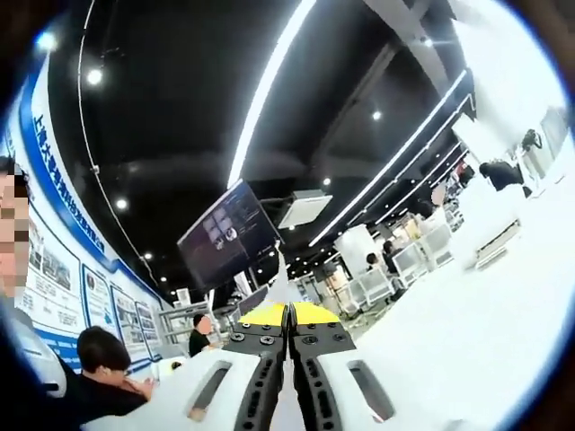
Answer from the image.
The spot at pixel <175, 251> is at a depth of 3.4 metres.
Comparing the spot at pixel <145, 157> with the spot at pixel <290, 252>, the object at greater depth is the spot at pixel <290, 252>.
The range from the camera to the spot at pixel <443, 220> is 1.8 metres.
The distance between the camera and the spot at pixel <241, 118> comes out to 2.0 metres.
